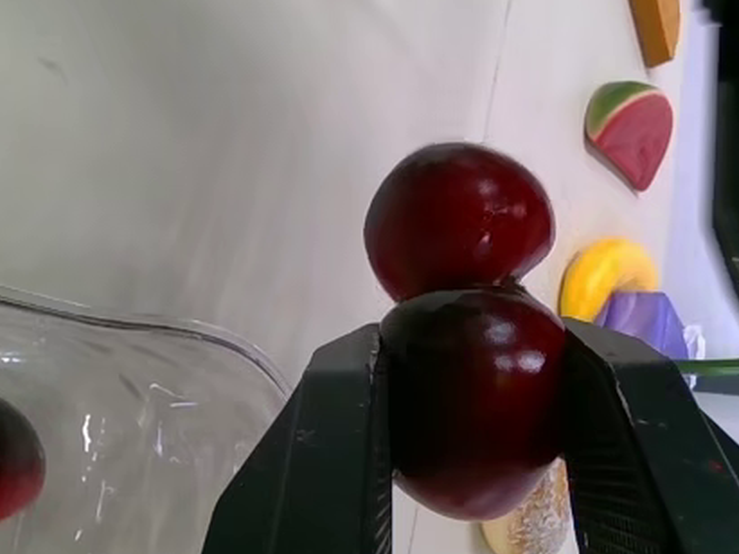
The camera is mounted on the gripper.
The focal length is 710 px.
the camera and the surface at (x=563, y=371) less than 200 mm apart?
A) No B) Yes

B

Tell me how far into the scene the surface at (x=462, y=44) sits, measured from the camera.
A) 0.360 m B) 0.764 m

A

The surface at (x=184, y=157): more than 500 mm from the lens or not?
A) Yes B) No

B

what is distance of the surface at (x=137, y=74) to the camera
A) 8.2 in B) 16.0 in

A

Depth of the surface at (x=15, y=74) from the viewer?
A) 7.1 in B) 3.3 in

A

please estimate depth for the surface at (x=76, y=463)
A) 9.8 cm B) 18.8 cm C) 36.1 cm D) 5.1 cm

B

